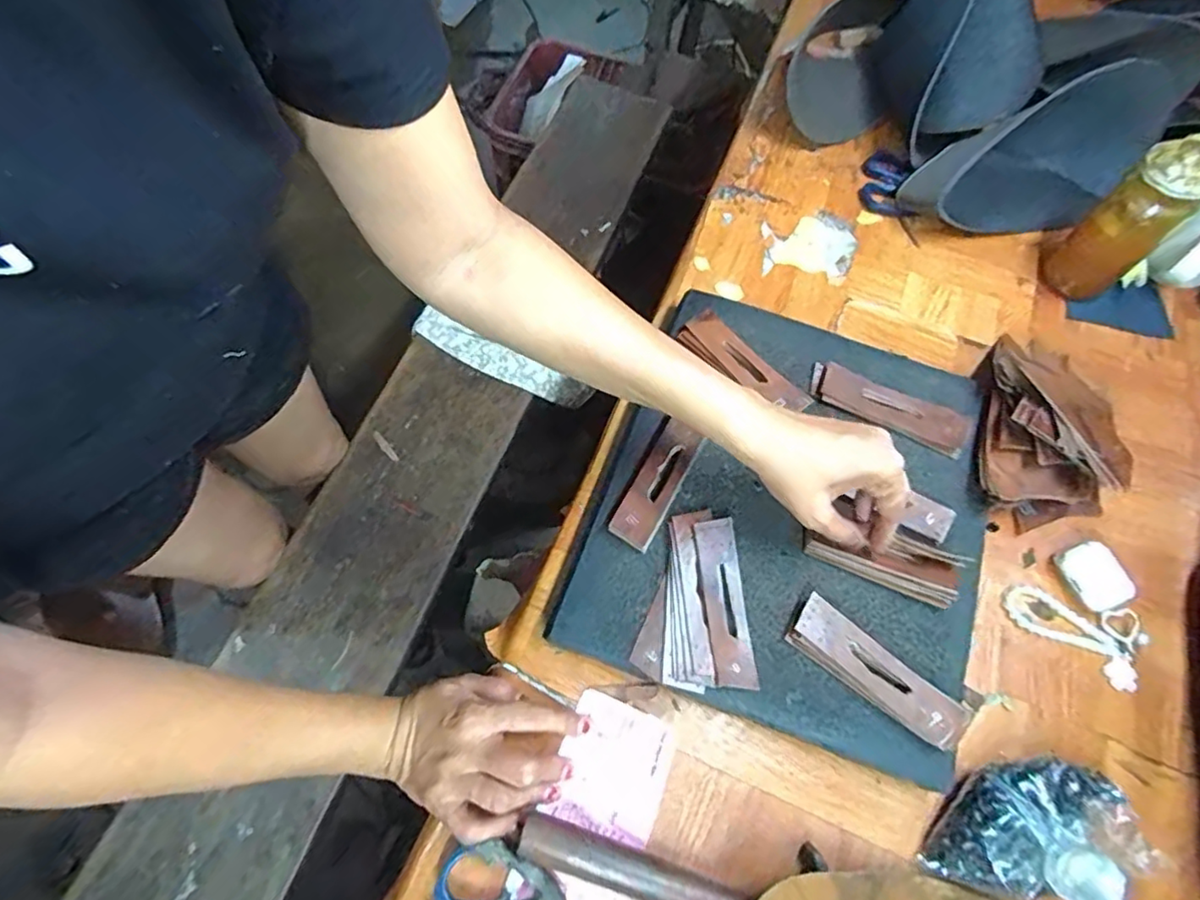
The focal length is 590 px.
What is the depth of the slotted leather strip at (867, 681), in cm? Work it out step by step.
Endpoints: (798, 614), (961, 737)
Physical span: about 14.2 cm
Span in pixels = sqrt((961 - 798)^2 + (737 - 614)^2) = 204 px
Distance from the camera = focal length * physical span / span in pixels = 590 * 14.2 / 204 = 41.1 cm
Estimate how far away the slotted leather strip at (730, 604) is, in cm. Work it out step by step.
Endpoints: (711, 520), (738, 689)
Physical span: about 12.5 cm
Span in pixels = sqrt((738 - 711)^2 + (689 - 520)^2) = 171 px
Distance from the camera = focal length * physical span / span in pixels = 590 * 12.5 / 171 = 43.1 cm
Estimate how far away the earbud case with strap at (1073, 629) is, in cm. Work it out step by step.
Endpoints: (1004, 592), (1138, 678)
Physical span: about 12.4 cm
Span in pixels = sqrt((1138 - 1004)^2 + (678 - 592)^2) = 159 px
Distance from the camera = focal length * physical span / span in pixels = 590 * 12.4 / 159 = 46.0 cm
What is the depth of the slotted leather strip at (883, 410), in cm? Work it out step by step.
Endpoints: (812, 373), (970, 439)
Physical span: about 14.6 cm
Span in pixels = sqrt((970 - 812)^2 + (439 - 373)^2) = 171 px
Distance from the camera = focal length * physical span / span in pixels = 590 * 14.6 / 171 = 50.4 cm
